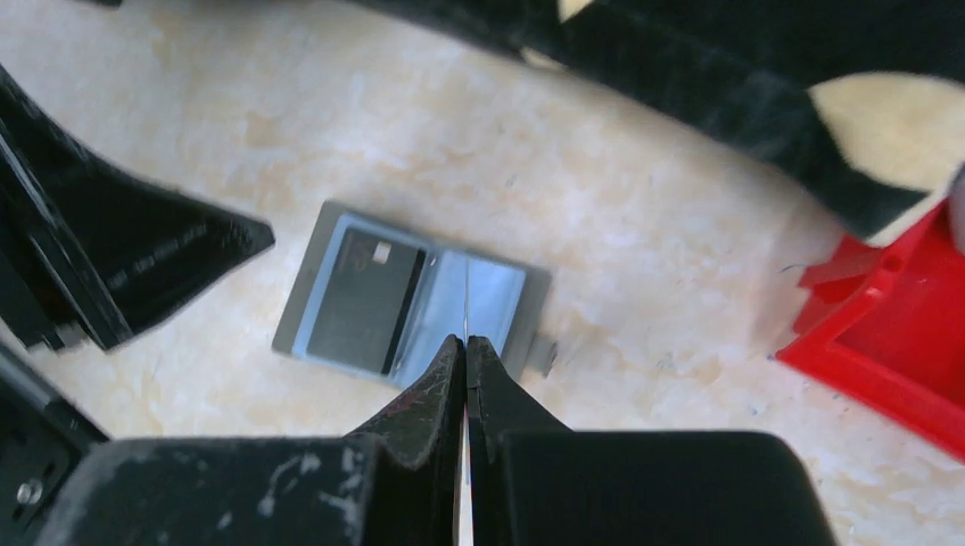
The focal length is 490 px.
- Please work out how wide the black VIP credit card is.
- 5.3 centimeters
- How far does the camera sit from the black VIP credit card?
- 31.3 centimeters
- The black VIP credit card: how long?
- 8.3 centimeters
